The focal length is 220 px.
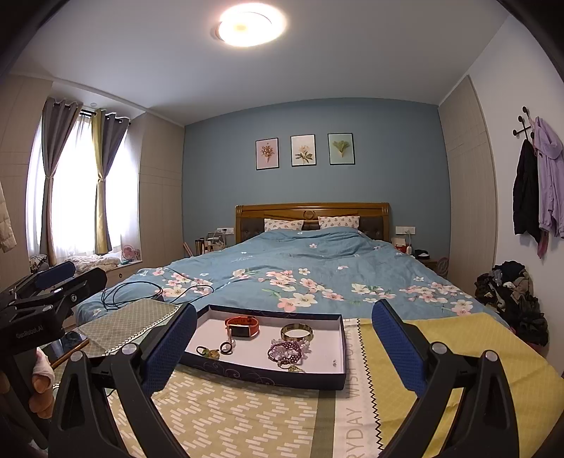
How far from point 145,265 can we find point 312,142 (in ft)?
8.196

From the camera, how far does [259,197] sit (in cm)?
259.8

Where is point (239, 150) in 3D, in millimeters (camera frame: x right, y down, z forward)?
(-566, -1222, 2595)

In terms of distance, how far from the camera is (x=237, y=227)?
8.567 ft

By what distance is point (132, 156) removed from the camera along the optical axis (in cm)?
208.3

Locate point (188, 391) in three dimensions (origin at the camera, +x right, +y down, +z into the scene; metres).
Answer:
(-0.129, 0.201, 0.225)

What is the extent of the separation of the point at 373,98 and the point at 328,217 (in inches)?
65.77

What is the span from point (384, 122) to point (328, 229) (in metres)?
1.513

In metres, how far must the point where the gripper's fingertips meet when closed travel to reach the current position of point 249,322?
0.334

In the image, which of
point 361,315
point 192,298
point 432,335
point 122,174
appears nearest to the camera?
point 432,335

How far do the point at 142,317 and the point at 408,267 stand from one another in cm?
127.8

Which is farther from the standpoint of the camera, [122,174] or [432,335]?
[122,174]

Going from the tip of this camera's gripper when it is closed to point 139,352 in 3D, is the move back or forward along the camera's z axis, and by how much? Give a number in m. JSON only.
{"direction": "back", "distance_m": 0.070}

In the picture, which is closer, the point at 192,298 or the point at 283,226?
the point at 192,298

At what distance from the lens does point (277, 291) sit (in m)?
0.751

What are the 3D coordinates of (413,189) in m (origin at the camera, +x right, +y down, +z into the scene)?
(1.503, -0.632, 2.118)

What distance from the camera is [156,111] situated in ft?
6.831

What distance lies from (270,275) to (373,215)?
1.693 m

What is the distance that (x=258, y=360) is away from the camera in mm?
311

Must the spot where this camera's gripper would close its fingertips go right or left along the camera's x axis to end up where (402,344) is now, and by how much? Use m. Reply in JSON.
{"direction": "right", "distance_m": 0.049}

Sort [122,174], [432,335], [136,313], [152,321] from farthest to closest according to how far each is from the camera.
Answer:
[122,174], [136,313], [152,321], [432,335]

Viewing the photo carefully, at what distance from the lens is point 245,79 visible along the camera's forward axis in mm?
1774

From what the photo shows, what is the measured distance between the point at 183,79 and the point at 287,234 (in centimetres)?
200.4

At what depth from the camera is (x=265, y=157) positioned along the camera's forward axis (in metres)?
2.519

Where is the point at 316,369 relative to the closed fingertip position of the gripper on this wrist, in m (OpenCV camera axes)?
(0.049, 0.153, 0.156)

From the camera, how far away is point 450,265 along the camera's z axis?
2.041 m

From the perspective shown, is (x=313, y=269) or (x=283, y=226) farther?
(x=283, y=226)
